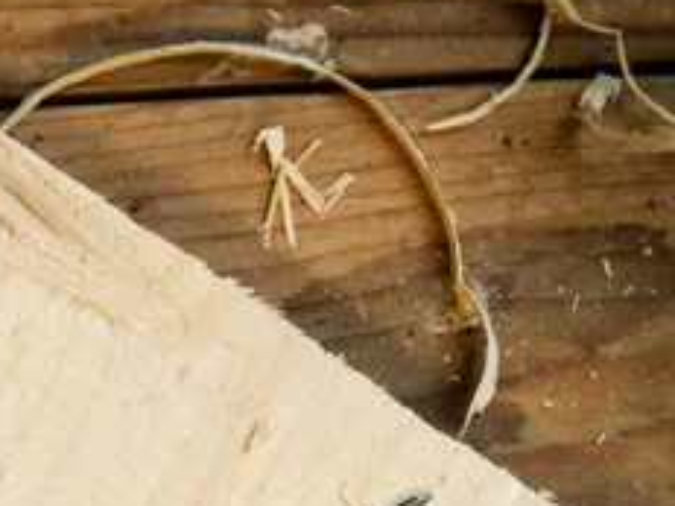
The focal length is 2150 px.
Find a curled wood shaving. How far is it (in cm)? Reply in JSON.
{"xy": [375, 106], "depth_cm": 35.0}
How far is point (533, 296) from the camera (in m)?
0.36
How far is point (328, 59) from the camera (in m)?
0.35
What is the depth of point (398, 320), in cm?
35.2
